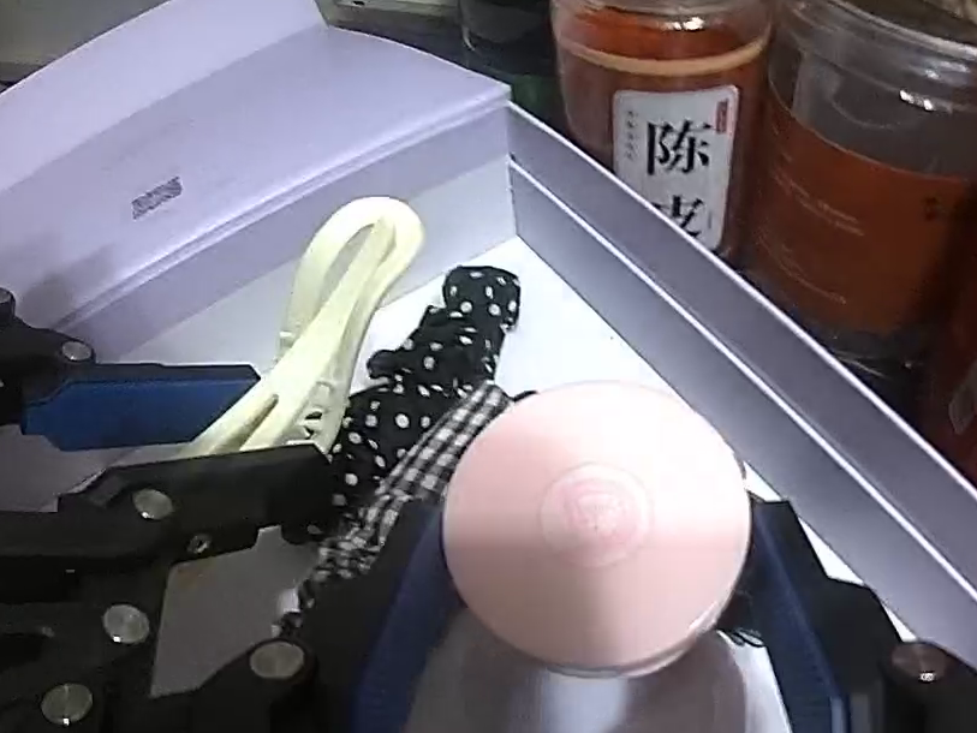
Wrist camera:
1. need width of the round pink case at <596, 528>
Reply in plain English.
Looks like 4.9 centimetres.
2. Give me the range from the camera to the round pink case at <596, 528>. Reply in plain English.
I'd say 11.2 centimetres.
